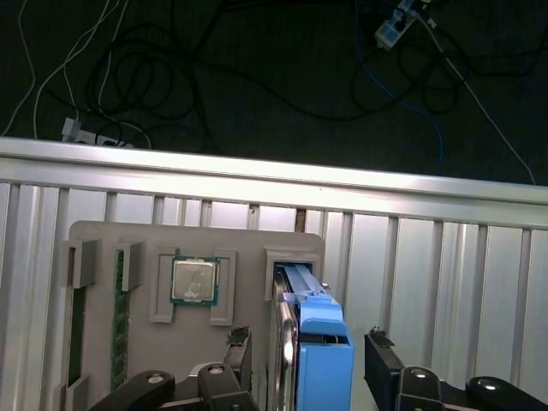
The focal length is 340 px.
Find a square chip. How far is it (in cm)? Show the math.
Position in the image: (194, 279)
Endpoints: (172, 279), (217, 282)
Size in pixels = sqrt((217 - 172)^2 + (282 - 279)^2) = 45 px
Real size ≈ 3.4 cm
Depth = focal length * real size / size in pixels = 340 * 3.4 / 45 = 25.7 cm
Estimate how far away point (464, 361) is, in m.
0.289
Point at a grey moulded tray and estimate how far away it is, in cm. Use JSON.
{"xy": [104, 235], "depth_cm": 27.0}
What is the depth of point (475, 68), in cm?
111.8
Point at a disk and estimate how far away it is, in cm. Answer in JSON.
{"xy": [321, 364], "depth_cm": 12.6}
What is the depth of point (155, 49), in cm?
109.1
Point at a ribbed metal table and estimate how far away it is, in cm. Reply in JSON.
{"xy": [428, 258], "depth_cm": 28.9}
